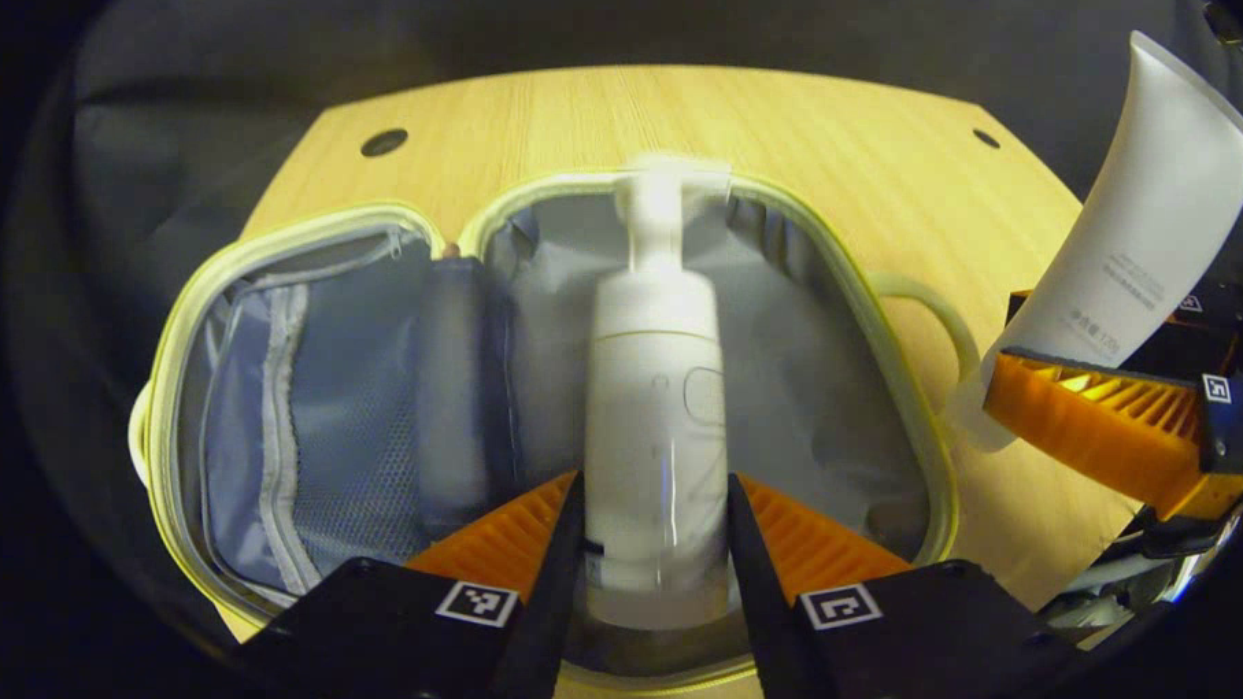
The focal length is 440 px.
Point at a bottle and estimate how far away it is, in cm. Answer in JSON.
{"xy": [657, 422], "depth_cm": 13.2}
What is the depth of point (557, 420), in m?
0.213
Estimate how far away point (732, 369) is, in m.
0.258
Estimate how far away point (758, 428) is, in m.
0.234
